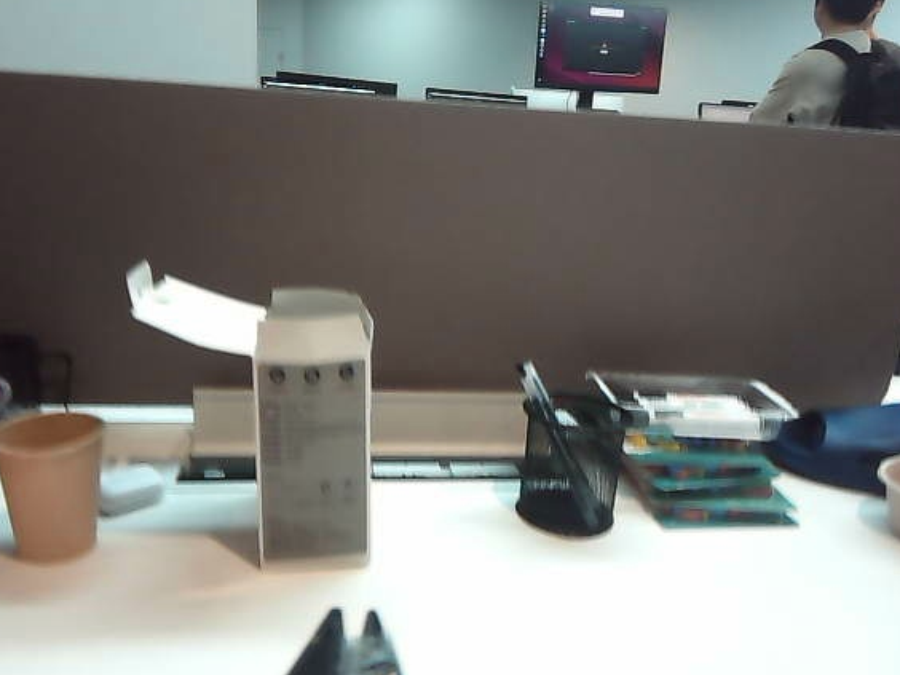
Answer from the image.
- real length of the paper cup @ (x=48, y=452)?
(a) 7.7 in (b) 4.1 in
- (b) 4.1 in
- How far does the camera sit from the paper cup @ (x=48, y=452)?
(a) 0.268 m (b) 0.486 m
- (b) 0.486 m
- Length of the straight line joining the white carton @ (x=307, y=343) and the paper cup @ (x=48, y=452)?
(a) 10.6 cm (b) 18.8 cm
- (b) 18.8 cm
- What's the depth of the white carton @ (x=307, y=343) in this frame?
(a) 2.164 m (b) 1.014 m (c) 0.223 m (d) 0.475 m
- (d) 0.475 m
